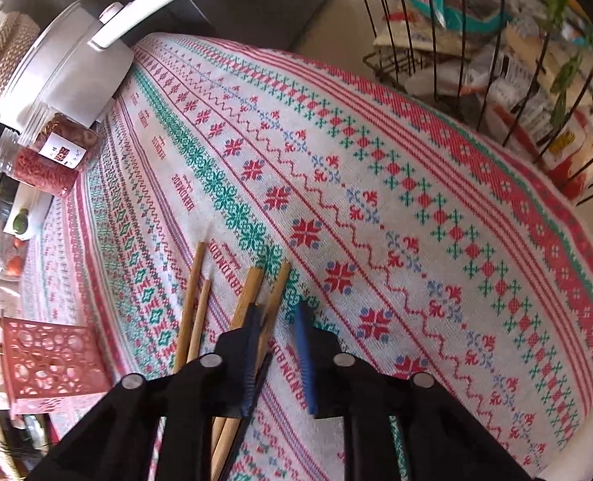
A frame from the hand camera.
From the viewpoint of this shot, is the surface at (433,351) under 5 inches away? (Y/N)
Y
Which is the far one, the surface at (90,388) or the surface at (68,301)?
The surface at (68,301)
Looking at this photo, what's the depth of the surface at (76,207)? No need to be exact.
10 inches
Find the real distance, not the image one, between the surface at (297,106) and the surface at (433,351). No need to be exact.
6 inches
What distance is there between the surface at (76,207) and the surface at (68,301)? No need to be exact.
5 inches
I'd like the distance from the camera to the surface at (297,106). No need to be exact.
6 inches
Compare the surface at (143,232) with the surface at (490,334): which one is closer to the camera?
The surface at (490,334)
